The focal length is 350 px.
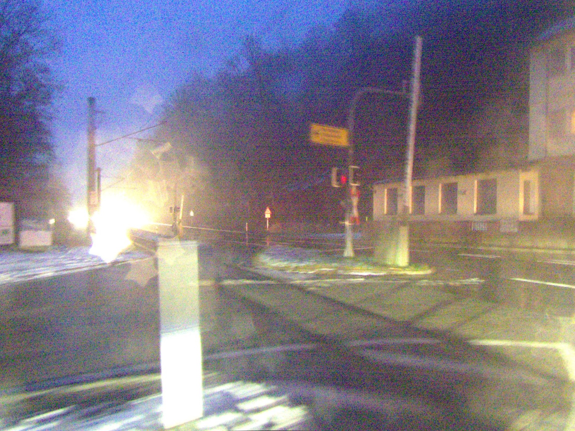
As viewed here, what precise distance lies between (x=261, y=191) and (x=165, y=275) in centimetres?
3782

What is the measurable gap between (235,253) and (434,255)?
41.0ft

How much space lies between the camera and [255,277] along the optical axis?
8.60 meters

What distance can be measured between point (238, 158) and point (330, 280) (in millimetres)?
40945

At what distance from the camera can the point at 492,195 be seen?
64.5ft

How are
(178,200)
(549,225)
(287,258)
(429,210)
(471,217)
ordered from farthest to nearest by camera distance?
(178,200), (429,210), (471,217), (549,225), (287,258)

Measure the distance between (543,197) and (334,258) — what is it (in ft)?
48.4

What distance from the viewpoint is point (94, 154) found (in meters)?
17.4

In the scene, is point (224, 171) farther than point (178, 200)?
Yes

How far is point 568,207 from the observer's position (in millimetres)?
17967

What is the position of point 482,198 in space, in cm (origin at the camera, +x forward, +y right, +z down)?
(2037, 1095, -94)

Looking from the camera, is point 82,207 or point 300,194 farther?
point 300,194

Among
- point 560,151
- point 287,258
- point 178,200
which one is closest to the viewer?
point 287,258

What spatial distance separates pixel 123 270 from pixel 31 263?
3099 millimetres

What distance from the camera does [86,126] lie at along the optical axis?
17256 mm

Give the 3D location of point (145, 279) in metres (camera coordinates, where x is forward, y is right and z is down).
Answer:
(8.15, -3.33, 1.44)

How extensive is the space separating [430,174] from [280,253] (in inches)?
580

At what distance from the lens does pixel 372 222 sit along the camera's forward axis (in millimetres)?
25629

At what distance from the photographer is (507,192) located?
1899 centimetres

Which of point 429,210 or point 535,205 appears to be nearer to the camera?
point 535,205

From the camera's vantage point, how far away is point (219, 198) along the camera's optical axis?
60911 millimetres

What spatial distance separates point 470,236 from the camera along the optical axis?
63.3 feet

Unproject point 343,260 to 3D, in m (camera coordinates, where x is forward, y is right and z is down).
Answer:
(10.42, 1.63, 1.26)
